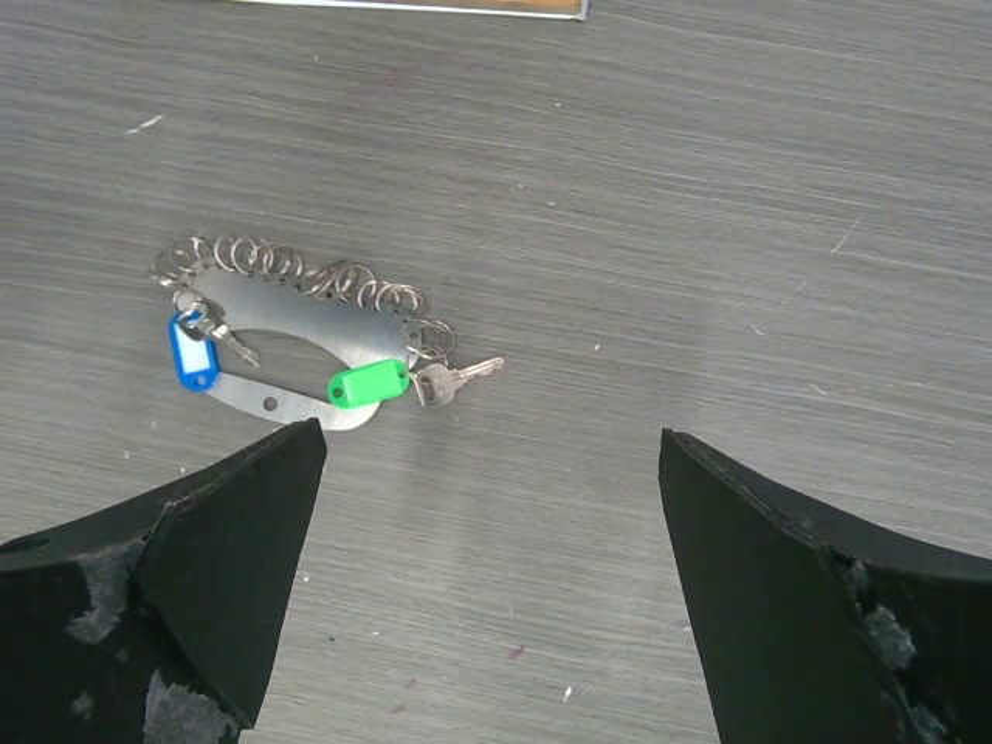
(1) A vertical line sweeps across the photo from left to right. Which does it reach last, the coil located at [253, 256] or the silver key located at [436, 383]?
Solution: the silver key
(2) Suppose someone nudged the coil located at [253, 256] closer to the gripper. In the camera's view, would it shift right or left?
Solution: right
